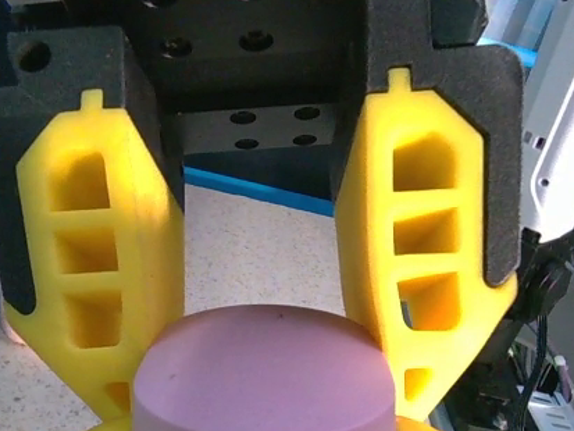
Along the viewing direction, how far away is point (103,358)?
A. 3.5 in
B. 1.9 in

A

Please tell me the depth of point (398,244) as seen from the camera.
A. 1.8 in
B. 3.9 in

B

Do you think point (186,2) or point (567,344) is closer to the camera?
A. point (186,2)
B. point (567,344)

A

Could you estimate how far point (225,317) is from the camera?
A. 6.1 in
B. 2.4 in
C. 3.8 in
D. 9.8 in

C

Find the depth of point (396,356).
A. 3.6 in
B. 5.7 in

A

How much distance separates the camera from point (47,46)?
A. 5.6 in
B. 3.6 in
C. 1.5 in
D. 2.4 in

B

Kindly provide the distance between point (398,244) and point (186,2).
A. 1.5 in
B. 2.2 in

B

